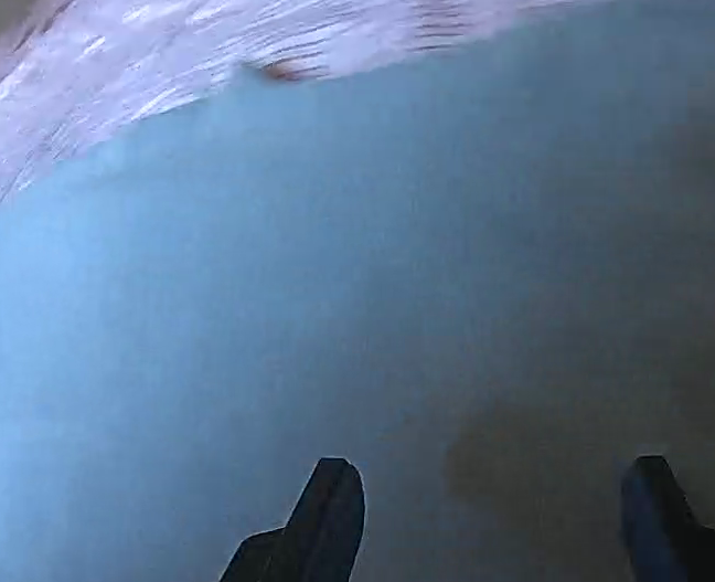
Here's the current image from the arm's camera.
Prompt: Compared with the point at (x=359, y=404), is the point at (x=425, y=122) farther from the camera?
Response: Yes

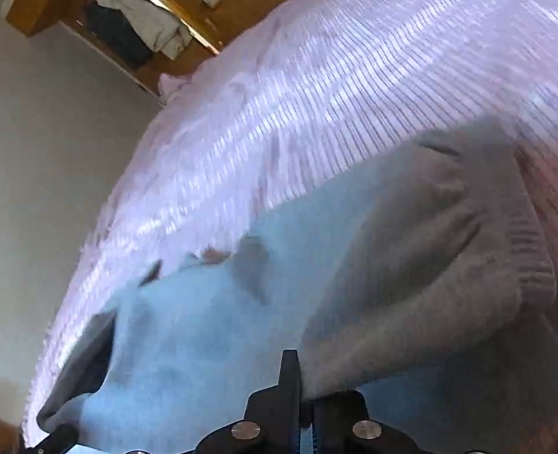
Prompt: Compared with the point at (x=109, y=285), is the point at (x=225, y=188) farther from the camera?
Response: No

